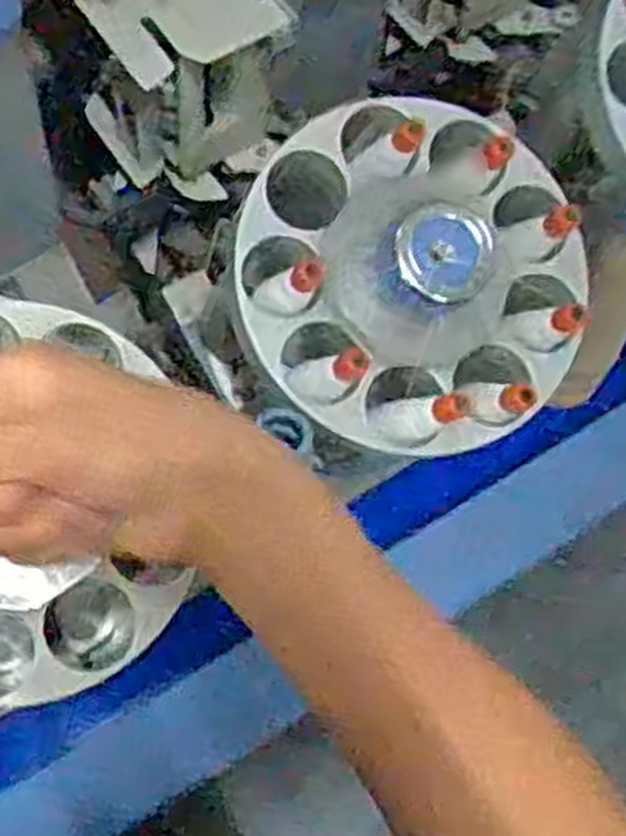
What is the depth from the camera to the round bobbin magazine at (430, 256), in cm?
66.7
